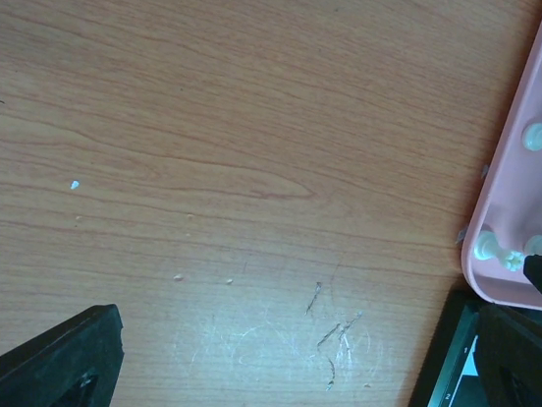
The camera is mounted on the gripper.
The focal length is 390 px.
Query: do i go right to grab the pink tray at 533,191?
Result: yes
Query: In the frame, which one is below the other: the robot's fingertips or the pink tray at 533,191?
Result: the robot's fingertips
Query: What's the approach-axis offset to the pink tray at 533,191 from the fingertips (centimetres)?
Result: 13.8
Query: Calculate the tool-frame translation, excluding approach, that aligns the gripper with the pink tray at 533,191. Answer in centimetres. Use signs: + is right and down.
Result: 14.2, 2.6
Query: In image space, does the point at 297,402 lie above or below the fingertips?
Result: below
